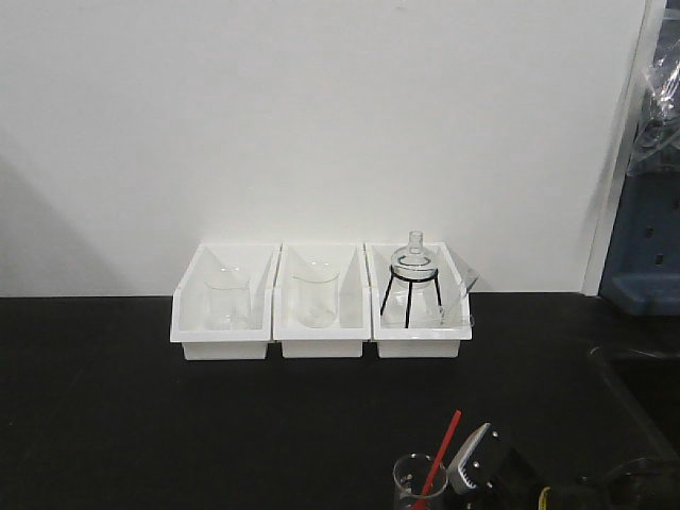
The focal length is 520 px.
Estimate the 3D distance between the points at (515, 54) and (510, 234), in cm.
32.4
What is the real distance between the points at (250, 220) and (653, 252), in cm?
76.4
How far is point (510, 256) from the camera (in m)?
1.029
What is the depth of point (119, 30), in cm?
85.0
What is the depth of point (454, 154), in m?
0.938
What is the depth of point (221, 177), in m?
0.945
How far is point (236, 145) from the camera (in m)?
0.924
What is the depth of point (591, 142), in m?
0.941
